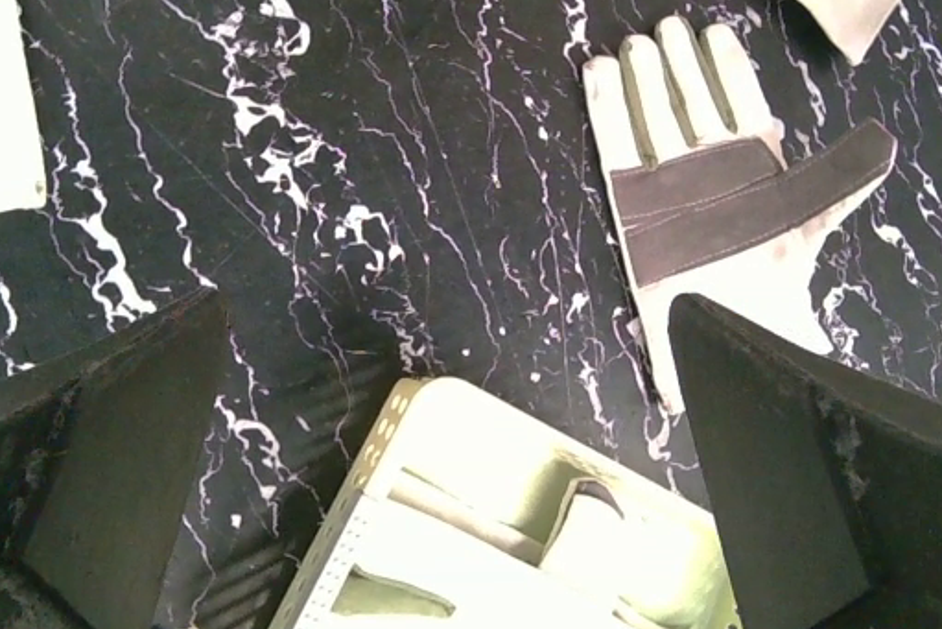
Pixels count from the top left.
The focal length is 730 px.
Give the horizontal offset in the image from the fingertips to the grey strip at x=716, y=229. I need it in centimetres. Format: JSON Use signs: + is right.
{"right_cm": 17.3}
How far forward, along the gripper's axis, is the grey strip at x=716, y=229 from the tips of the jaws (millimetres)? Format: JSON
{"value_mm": 218}
